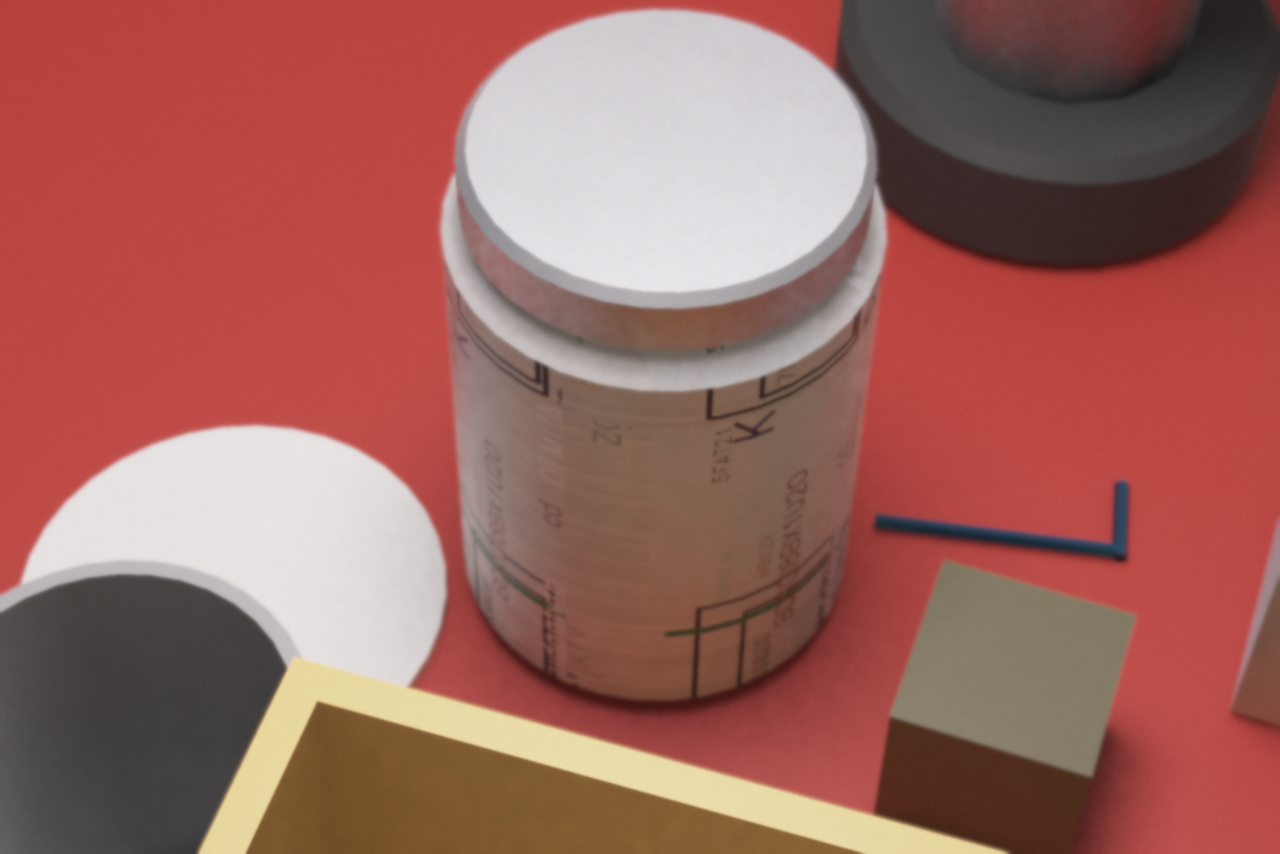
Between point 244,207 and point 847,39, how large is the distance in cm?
15.3

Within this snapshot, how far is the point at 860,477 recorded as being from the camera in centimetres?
55.5

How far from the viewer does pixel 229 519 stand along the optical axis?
1.771 ft

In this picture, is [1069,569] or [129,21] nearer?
[1069,569]

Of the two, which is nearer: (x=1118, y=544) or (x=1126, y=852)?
(x=1126, y=852)

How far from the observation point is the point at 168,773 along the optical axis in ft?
1.52

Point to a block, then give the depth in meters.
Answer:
[1001,713], 0.469 meters

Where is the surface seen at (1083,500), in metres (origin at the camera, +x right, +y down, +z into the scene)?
(0.099, 0.016, 0.551)

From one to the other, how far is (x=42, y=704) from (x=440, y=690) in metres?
0.10

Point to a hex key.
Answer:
(1027, 538)

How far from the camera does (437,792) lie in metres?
0.38

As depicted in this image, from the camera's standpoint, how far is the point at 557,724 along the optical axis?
51.2cm

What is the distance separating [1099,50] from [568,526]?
189 millimetres

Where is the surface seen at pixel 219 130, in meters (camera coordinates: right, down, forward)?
(-0.106, -0.075, 0.623)

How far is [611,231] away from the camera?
0.43 meters

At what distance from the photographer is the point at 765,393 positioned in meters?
0.44

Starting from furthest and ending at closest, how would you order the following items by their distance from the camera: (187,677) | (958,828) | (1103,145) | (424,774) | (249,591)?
(1103,145) > (249,591) > (958,828) > (187,677) > (424,774)

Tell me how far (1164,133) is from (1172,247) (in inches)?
1.42

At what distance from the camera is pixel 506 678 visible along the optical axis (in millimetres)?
519
